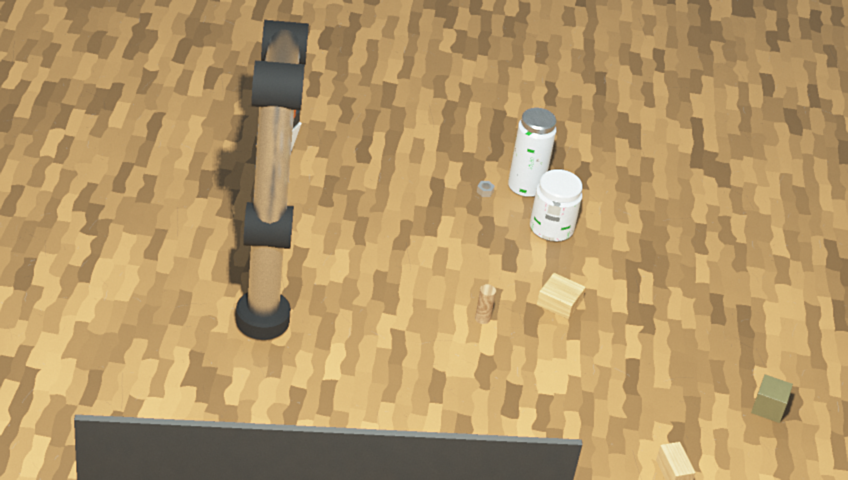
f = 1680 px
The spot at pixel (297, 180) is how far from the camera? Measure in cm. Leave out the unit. 284
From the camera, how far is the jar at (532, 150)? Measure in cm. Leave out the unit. 280
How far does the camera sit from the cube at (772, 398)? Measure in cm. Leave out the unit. 251
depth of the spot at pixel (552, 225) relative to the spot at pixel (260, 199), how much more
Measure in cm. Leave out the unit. 37
